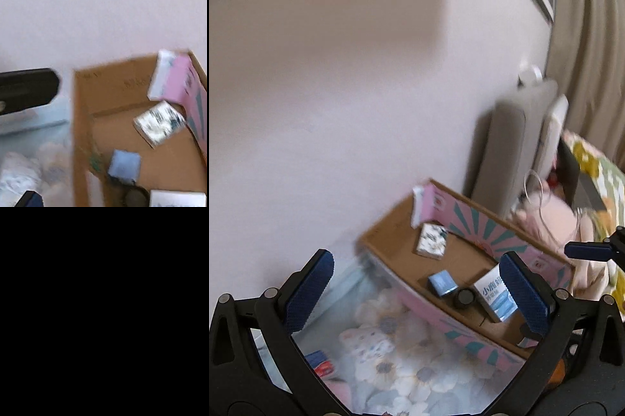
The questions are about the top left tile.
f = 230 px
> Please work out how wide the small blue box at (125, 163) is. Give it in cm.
3.6 cm
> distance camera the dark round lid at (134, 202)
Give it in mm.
Somewhere near 255 mm.
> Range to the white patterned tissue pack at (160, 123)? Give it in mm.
310 mm.
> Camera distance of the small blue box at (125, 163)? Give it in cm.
Around 27.1 cm.
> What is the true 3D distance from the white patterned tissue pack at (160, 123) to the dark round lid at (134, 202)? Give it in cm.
Close to 11.0 cm.
